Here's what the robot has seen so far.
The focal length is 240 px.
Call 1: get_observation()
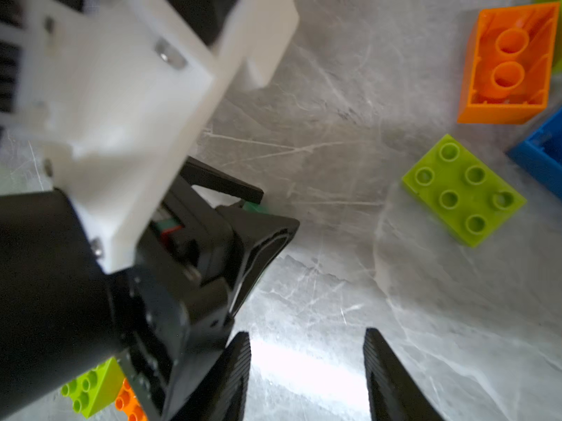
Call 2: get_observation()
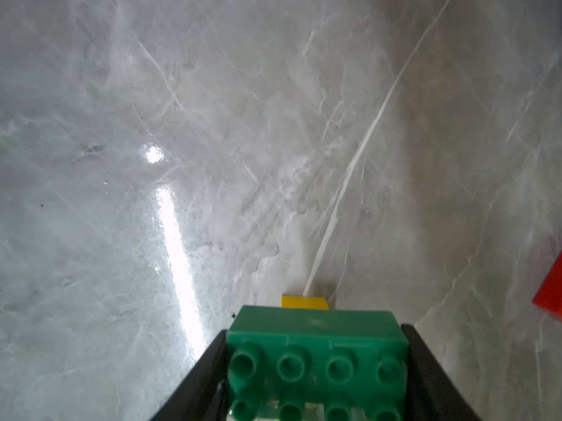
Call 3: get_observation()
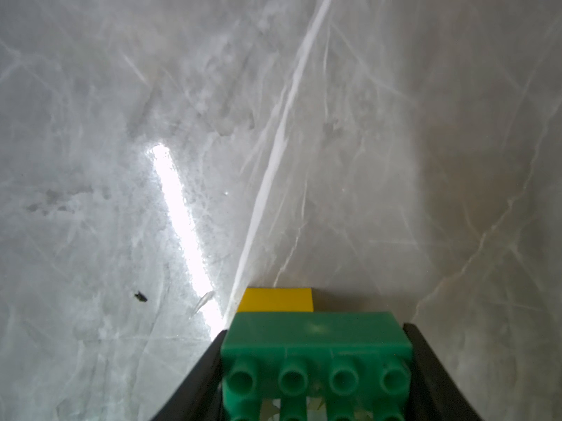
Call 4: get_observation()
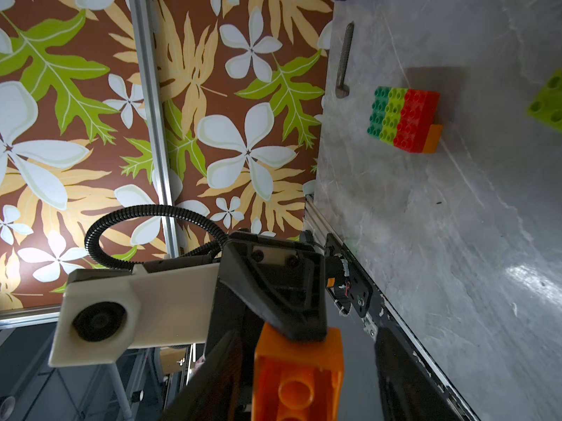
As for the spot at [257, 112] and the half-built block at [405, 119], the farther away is the spot at [257, 112].
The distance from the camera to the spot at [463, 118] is 0.240 m.
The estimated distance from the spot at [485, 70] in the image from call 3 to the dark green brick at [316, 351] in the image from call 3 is 0.122 m.
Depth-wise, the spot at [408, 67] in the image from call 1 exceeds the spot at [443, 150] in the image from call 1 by 0.028 m.
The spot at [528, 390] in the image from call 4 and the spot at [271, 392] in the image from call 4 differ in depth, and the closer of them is the spot at [271, 392] in the image from call 4.
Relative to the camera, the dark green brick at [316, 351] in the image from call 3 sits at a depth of 0.073 m.
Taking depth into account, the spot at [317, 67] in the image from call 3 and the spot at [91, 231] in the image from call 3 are 0.123 m apart.
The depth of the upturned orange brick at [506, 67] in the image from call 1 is 0.107 m.
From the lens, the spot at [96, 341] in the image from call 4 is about 0.132 m away.
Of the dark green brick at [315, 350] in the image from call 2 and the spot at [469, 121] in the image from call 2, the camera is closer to the dark green brick at [315, 350] in the image from call 2.
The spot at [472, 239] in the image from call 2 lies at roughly 0.169 m from the camera.
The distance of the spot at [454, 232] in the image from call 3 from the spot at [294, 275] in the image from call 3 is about 0.077 m.
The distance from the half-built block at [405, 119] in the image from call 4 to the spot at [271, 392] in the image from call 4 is 0.294 m.
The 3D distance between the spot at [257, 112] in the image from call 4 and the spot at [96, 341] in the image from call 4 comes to 0.594 m.
